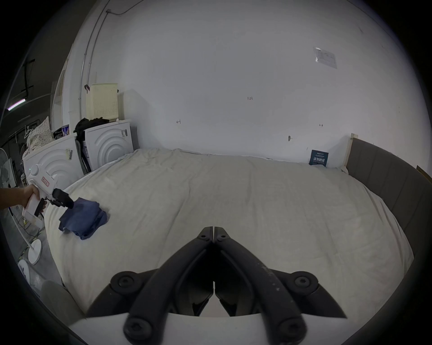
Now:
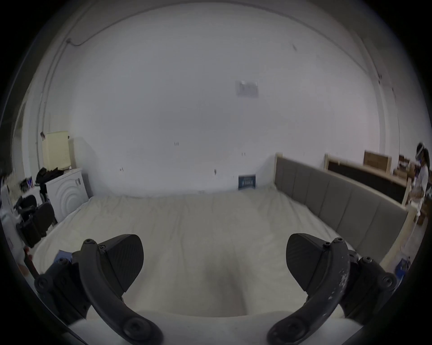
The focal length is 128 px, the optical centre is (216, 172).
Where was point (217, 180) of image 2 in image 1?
[290, 148]
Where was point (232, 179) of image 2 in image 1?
[304, 151]
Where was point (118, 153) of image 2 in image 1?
[177, 104]
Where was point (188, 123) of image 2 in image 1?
[265, 79]
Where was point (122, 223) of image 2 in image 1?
[175, 175]
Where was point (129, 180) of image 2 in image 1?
[186, 134]
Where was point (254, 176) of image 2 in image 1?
[326, 153]
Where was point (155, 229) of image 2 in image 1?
[222, 187]
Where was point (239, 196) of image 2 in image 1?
[314, 171]
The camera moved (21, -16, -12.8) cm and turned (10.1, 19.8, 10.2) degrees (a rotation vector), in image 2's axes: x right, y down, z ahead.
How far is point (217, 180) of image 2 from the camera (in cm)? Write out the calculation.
Same point in image 1: (290, 148)
Lens distortion: too large to triangulate
Depth ≈ 122.4 cm
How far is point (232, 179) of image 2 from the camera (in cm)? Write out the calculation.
Same point in image 1: (304, 151)
Lens distortion: too large to triangulate
Depth ≈ 123.5 cm
